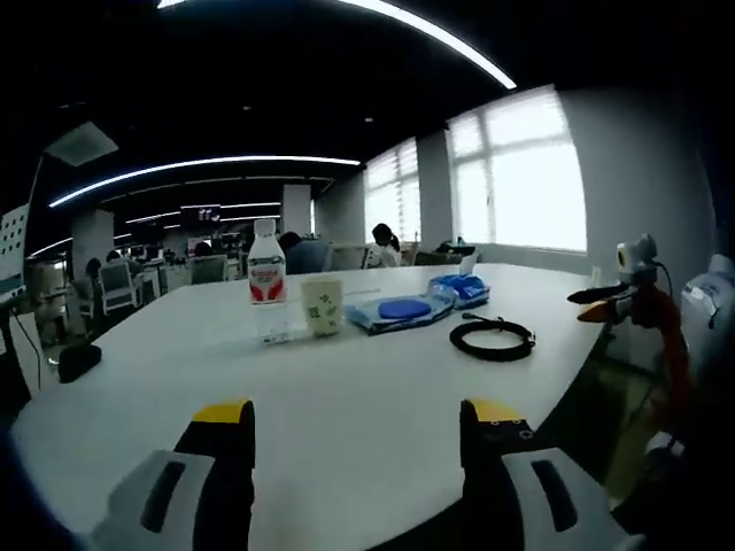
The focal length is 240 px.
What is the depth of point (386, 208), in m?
4.42
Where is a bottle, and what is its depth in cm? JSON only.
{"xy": [267, 258], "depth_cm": 30.8}
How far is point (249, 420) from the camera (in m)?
0.09
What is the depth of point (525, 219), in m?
1.99
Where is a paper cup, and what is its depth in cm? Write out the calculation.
Location: (319, 293)
Edges: (303, 307), (341, 305)
Size in pixels = √((341 − 303)² + (307 − 305)²) = 38 px
Actual size ≈ 5.6 cm
Distance = focal length × actual size / size in pixels = 240 × 5.6 / 38 = 35.4 cm
